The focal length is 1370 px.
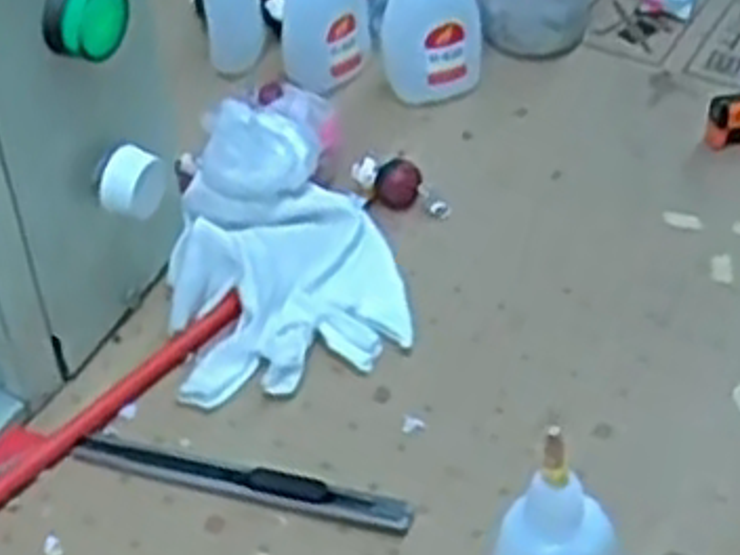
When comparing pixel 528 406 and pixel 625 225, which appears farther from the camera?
pixel 625 225

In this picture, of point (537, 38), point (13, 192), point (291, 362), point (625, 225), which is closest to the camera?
point (13, 192)

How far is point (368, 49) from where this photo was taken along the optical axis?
0.665m

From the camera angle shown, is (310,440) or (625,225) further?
(625,225)

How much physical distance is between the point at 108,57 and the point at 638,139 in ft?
0.874

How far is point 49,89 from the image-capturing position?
0.451m

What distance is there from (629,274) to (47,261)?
22.7cm

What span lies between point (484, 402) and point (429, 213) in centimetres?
10.4

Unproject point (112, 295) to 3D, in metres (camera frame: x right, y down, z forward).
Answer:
(-0.101, 0.007, 0.537)

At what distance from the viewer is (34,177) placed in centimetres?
46.4

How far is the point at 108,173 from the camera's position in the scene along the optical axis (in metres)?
0.495

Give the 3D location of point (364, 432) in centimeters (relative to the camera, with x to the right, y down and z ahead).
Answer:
(-0.2, 5.6, 50.4)

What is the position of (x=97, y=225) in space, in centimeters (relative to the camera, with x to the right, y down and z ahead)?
(-10.2, -1.9, 51.0)

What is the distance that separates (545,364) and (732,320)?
0.248 ft

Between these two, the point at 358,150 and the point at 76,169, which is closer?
the point at 76,169

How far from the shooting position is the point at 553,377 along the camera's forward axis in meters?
0.509

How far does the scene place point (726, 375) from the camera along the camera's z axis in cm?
50.8

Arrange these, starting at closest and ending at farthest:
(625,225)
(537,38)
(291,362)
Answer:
1. (291,362)
2. (625,225)
3. (537,38)

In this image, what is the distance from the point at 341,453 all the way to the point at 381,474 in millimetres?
17

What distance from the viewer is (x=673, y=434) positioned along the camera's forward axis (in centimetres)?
49.0

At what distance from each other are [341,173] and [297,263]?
0.207ft

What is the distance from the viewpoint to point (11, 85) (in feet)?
1.433

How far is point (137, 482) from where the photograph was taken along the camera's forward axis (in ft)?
1.606
